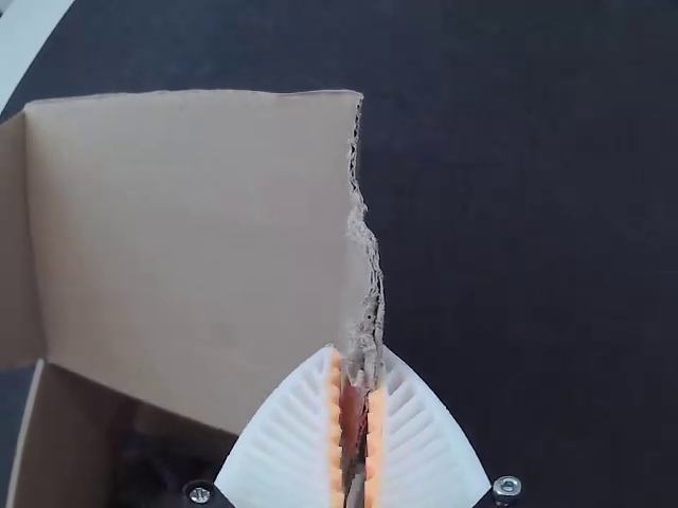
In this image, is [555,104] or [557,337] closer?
[557,337]

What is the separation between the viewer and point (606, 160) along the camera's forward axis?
12.09 inches

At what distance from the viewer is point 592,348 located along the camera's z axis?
270 mm

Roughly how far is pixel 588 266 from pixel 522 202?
0.05 m

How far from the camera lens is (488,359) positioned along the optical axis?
0.28 metres

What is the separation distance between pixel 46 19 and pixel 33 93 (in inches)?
5.34

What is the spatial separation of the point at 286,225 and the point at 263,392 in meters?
0.06

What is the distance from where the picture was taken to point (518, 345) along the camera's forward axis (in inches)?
11.15

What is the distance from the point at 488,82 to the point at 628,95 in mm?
96

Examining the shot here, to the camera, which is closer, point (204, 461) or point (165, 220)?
point (165, 220)

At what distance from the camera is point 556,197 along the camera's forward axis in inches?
12.12

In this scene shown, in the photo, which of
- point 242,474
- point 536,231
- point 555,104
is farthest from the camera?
point 555,104

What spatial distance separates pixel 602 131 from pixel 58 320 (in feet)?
1.04

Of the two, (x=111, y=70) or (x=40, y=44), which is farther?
(x=40, y=44)

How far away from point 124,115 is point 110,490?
22.2 cm

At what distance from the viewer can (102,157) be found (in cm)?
20.5

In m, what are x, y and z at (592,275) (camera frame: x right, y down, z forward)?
(0.130, 0.005, 0.285)

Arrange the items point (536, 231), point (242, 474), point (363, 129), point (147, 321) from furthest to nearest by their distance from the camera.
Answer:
1. point (363, 129)
2. point (536, 231)
3. point (147, 321)
4. point (242, 474)

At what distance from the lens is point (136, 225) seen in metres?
0.21

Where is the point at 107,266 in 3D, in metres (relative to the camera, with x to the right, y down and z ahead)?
(-0.096, 0.000, 0.217)

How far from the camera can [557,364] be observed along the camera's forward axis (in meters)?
0.27

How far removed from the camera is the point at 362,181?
0.35 m

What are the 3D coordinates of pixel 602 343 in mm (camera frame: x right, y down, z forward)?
(130, 39, 269)
